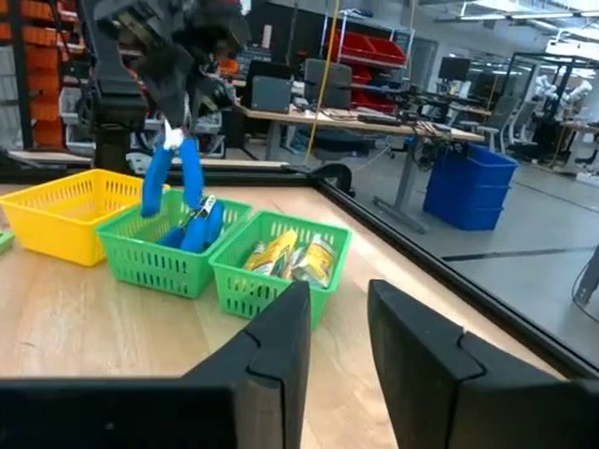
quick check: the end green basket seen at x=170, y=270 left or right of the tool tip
Left, that's it.

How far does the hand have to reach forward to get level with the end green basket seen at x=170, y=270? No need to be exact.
Roughly 24 cm ahead of the tips.

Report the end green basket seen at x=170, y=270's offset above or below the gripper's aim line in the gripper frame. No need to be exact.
Shift 11 cm down.

